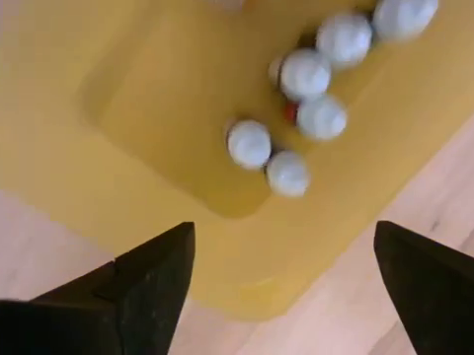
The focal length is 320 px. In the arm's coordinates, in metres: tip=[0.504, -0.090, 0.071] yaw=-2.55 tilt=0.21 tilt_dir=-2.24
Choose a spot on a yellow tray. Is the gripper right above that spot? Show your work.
Yellow tray: pixel (69, 129)
Going straight down, the gripper lands at: (248, 174)
Offset right in the picture ≈ -0.092 m
Offset up in the picture ≈ 0.028 m
Picture right, in the arm's axes = (cos(yaw), sin(yaw)) = (cos(-2.55), sin(-2.55)) = (-0.830, -0.558)
Picture up, in the arm's axes = (-sin(yaw), cos(yaw)) = (0.558, -0.830)
Move = offset right * picture right + offset up * picture up = -0.092 * (-0.830, -0.558) + 0.028 * (0.558, -0.830) = (0.092, 0.028) m
Target = tip + move = (0.504, -0.090) + (0.092, 0.028) = (0.596, -0.062) m
Length of the move = sqrt(0.092^2 + 0.028^2) = 0.096 m
Lined up (within 0.02 m)? 0.096 >= 0.02, so no
